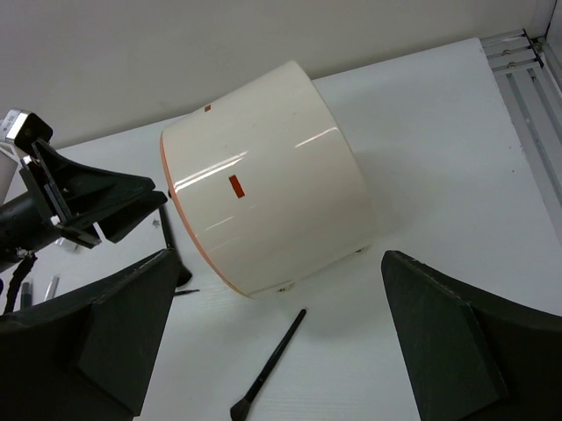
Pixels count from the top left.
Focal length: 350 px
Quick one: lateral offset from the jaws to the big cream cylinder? 8 mm left
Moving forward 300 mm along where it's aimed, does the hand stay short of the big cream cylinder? No
